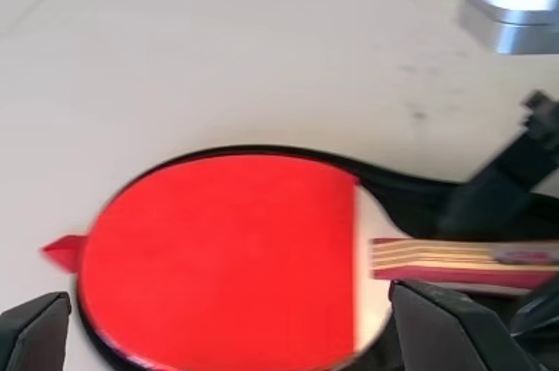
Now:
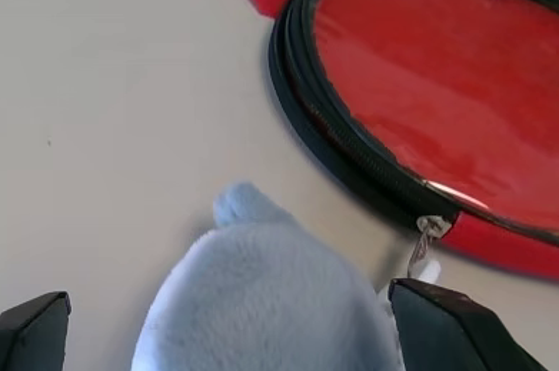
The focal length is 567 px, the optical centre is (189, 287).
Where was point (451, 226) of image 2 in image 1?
out of view
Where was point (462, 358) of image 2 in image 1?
on the gripper
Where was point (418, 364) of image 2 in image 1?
on the gripper
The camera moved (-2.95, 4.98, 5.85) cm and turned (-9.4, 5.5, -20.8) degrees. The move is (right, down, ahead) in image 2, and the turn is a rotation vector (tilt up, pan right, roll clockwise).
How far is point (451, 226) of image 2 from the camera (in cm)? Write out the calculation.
Same point in image 1: out of view, so can't triangulate
Depth ≈ 21.0 cm
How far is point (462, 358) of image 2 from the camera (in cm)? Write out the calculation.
Same point in image 1: it moves with the camera, so can't triangulate
Depth ≈ 9.3 cm
